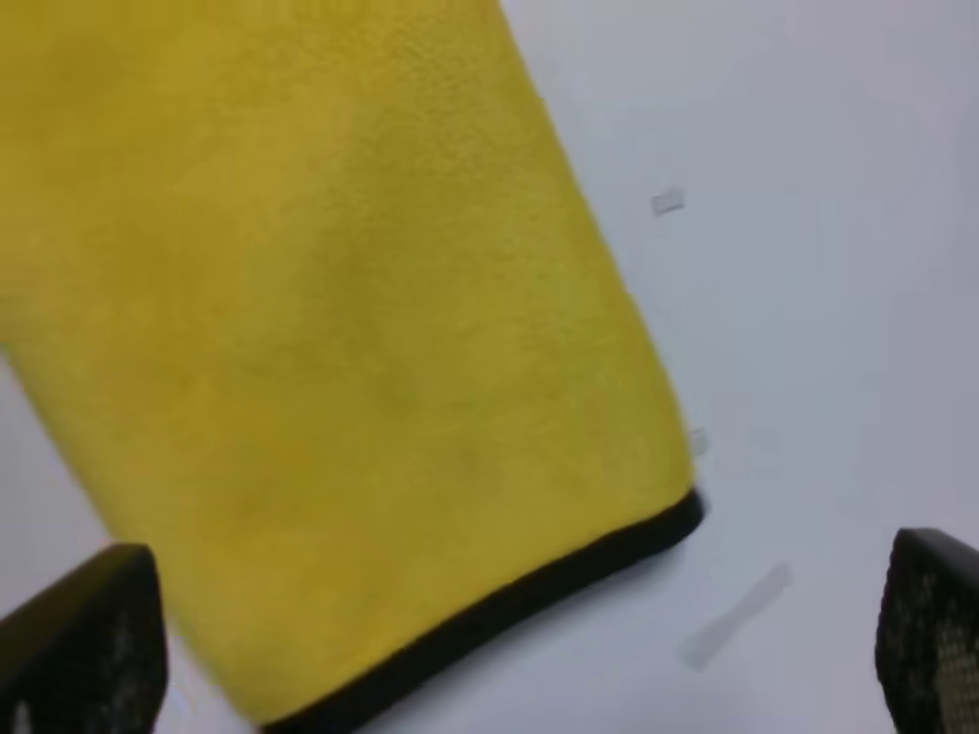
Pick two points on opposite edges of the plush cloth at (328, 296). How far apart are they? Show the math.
Real span ≈ 14.1 cm
Endpoints: (47, 424), (575, 184)
Apparent span = √((575 − 47)² + (424 − 184)²) = 580 px
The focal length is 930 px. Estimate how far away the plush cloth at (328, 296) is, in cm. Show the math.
Depth = focal length × real span / apparent span = 930 × 14.1 / 580 = 22.6 cm
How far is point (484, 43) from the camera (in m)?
0.233
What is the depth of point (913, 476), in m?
0.281
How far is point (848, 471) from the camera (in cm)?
27.6
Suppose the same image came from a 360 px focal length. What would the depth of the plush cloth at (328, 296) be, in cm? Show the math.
Depth = focal length × real span / apparent span = 360 × 14.1 / 580 = 8.8 cm
